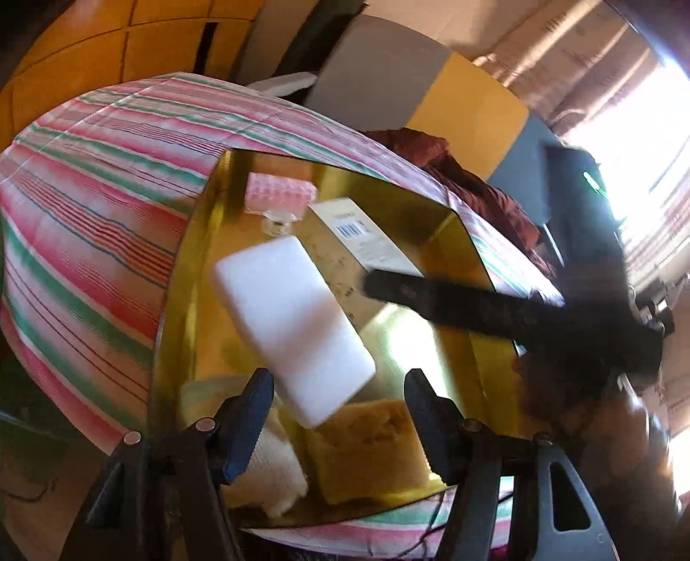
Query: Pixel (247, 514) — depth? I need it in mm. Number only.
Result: 91
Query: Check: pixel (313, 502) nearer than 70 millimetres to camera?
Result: no
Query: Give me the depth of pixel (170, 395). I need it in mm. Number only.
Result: 119
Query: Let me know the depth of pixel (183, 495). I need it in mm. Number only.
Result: 44
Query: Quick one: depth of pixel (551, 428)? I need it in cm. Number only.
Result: 9.2
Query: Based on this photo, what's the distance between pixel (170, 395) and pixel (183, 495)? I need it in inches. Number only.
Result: 3.7
